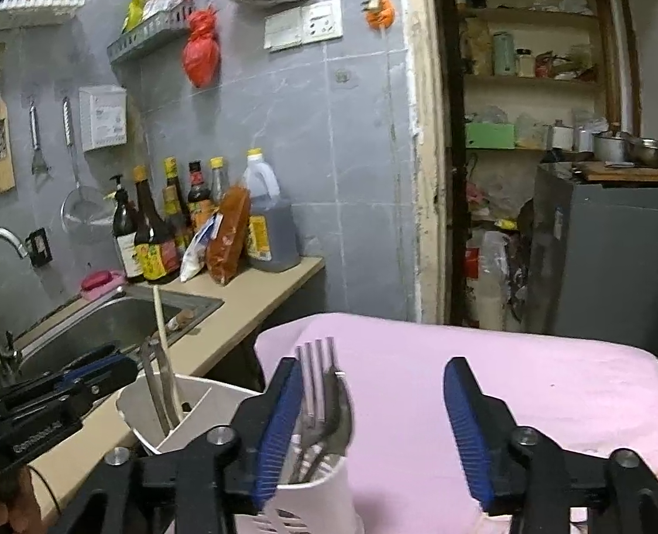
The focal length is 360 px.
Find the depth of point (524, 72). 1433 millimetres
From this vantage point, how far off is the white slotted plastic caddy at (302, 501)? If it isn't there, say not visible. 167 millimetres
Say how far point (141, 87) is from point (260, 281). 688 millimetres
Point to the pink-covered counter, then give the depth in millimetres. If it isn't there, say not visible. (542, 396), 327 millimetres
